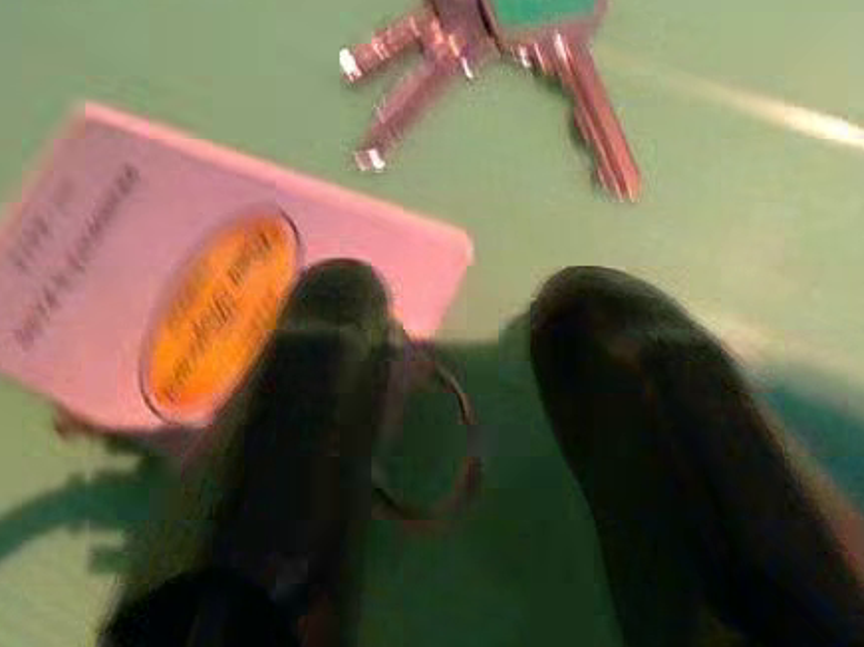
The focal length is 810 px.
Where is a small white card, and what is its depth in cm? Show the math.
Location: (128, 288)
Opposite edges: (148, 431), (244, 155)
Size in pixels = √((244 - 148)² + (431 - 155)²) = 292 px
Real size ≈ 4.8 cm
Distance = focal length · real size / size in pixels = 810 · 4.8 / 292 = 13.3 cm
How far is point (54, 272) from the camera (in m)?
0.13
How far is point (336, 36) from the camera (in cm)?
14.6
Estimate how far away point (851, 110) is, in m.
0.13
